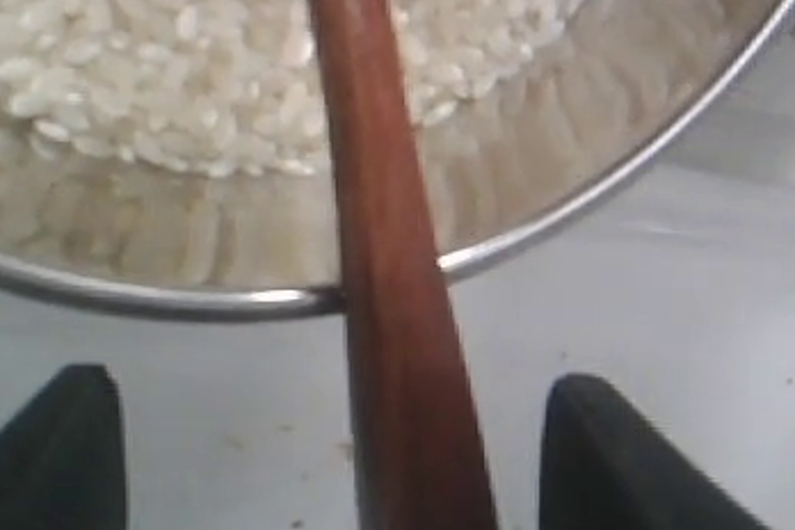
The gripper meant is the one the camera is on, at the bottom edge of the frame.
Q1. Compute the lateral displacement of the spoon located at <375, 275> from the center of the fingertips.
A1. 0.4 cm to the right

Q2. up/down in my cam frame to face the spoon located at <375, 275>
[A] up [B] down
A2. A

